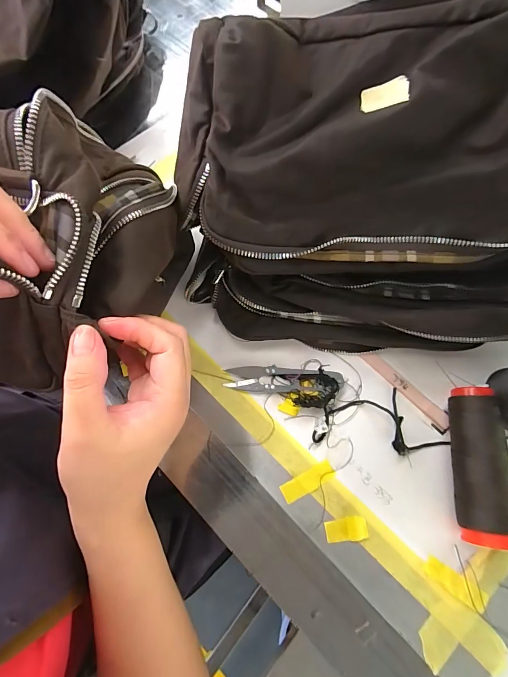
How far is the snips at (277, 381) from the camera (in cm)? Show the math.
Endpoints: (225, 384), (343, 384)
Actual size: about 10.5 cm
Size in pixels = 343 - 225 = 118 px
Focal length: about 340 px
Distance = focal length * actual size / size in pixels = 340 * 10.5 / 118 = 30.3 cm
